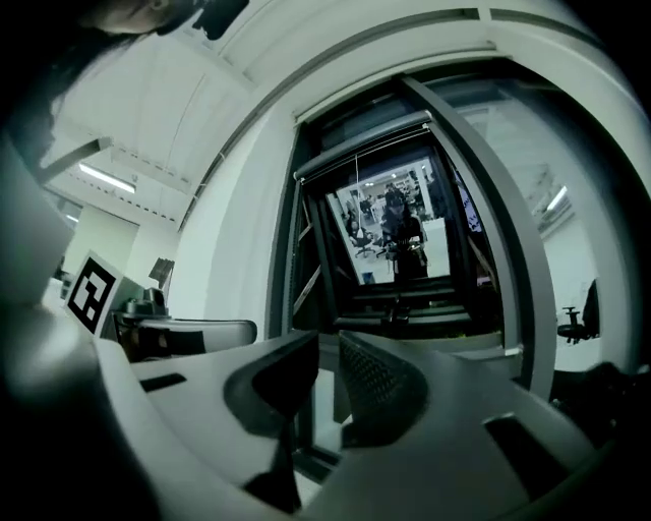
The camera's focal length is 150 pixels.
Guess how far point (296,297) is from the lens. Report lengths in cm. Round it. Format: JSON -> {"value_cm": 61}
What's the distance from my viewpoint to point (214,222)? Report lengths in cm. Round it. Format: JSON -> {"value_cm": 53}
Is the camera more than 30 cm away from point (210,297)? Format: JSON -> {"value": true}
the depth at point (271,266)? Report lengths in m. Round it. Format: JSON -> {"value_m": 0.61}
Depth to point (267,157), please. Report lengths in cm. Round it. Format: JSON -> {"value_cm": 68}
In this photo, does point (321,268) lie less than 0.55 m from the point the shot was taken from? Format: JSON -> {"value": false}
